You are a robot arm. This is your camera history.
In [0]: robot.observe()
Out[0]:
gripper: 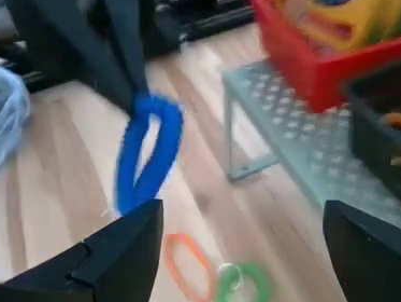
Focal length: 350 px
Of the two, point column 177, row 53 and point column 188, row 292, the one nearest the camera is point column 188, row 292.
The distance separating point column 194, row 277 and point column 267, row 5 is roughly 24 cm.
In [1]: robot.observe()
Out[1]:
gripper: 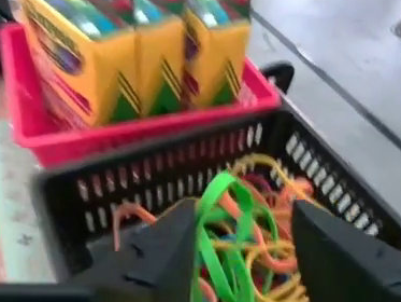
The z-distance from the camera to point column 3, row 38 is 22 cm.
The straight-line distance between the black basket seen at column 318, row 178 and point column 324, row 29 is 292 cm.
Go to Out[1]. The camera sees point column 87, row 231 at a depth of 19 cm.
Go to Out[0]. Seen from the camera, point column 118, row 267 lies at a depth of 7 cm.
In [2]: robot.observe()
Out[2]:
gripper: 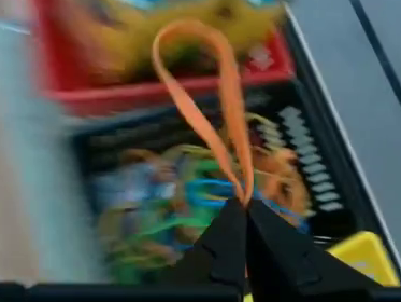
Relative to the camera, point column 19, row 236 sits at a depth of 32 cm.
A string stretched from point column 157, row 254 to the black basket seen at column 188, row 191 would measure 4 cm.
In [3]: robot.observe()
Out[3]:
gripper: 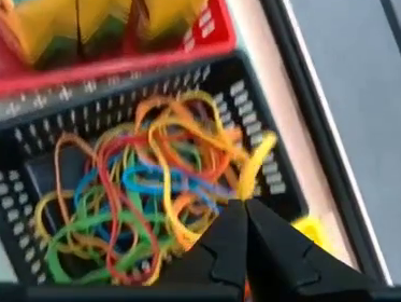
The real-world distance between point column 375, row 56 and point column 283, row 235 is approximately 193 cm.
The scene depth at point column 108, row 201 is 20 cm.
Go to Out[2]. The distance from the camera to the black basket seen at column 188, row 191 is 22 cm.
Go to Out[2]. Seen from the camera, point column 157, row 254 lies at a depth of 21 cm.
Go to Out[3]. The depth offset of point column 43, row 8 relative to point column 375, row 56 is -159 cm.
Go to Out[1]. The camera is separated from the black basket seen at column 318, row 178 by 21 cm.
